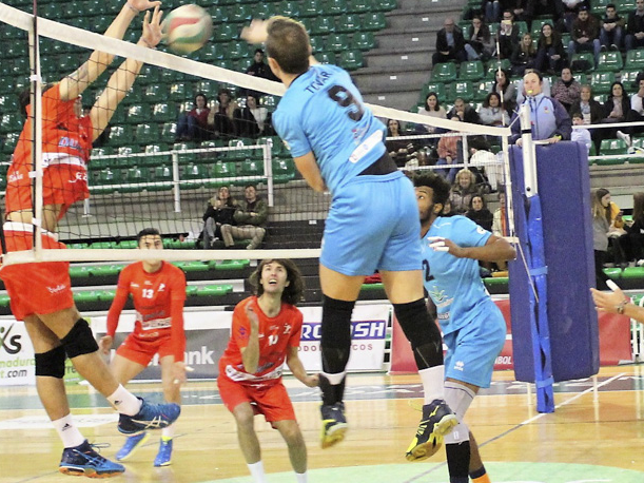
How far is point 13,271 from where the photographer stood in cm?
754

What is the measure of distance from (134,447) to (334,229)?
514 centimetres

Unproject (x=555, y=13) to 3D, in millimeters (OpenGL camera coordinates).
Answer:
(4097, 3998, -21133)

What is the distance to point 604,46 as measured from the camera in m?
20.6

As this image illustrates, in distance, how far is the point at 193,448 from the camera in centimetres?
1077

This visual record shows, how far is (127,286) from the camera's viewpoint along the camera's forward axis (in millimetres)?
10048

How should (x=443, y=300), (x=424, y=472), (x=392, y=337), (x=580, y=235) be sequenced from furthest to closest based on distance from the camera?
(x=392, y=337), (x=580, y=235), (x=424, y=472), (x=443, y=300)

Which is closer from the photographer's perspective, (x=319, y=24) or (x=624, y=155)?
(x=624, y=155)

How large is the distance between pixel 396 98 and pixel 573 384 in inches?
366

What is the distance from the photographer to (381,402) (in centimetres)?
1344

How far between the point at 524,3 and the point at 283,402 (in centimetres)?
1523

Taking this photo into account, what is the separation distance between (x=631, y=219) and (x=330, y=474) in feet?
35.1

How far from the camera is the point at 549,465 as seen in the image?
28.5 ft

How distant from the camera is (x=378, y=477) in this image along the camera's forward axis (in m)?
8.68

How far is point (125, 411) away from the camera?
868 cm

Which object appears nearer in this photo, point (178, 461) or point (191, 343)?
point (178, 461)

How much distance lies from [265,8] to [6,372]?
1007 centimetres

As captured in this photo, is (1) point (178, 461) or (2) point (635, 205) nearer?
(1) point (178, 461)

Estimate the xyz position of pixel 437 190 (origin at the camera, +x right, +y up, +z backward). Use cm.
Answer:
(64, 28, -671)

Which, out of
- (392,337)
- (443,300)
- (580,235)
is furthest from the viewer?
(392,337)

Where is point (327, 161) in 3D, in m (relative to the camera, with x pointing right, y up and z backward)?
(0.02, 0.34, -5.24)

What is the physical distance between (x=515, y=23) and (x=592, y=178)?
133 inches

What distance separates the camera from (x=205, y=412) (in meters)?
13.6
